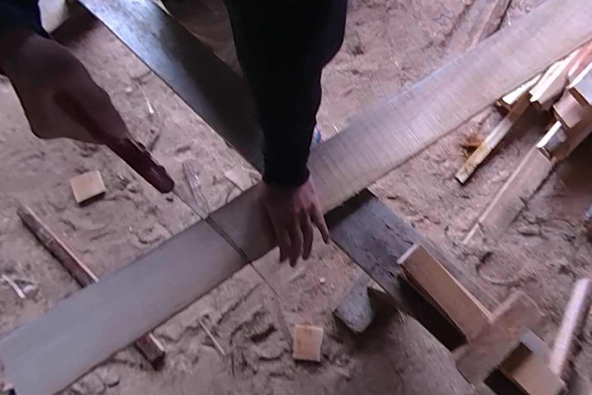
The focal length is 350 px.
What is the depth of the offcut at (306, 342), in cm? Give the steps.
Edge pixels: (307, 323), (307, 361)
Physical size: about 13.0 cm
Apparent size = 361 - 323 = 38 px
Distance from the camera = focal length * physical size / apparent size = 350 * 13.0 / 38 = 119.7 cm
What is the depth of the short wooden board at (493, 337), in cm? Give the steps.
Edge pixels: (533, 300), (462, 375)
Physical size: about 14.1 cm
Apparent size = sqrt((533 - 462)^2 + (375 - 300)^2) = 103 px
Distance from the camera = focal length * physical size / apparent size = 350 * 14.1 / 103 = 47.9 cm
